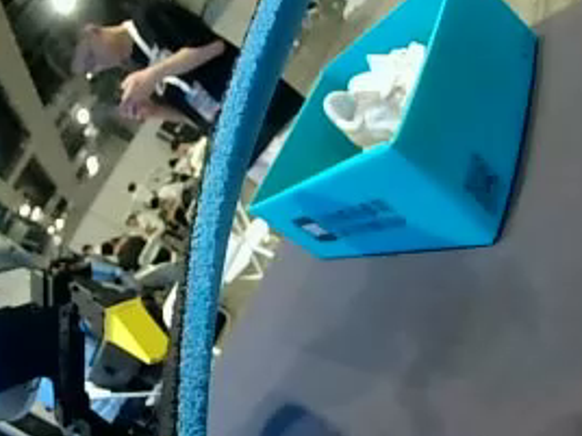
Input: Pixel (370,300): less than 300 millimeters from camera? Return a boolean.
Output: false
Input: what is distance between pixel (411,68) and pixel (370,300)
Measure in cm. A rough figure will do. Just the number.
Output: 28
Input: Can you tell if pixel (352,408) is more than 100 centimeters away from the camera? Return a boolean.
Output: false
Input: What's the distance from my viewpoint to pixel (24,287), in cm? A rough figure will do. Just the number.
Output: 29
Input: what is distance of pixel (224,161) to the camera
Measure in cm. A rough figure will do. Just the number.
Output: 8
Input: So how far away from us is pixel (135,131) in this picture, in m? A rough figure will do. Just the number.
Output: 7.06
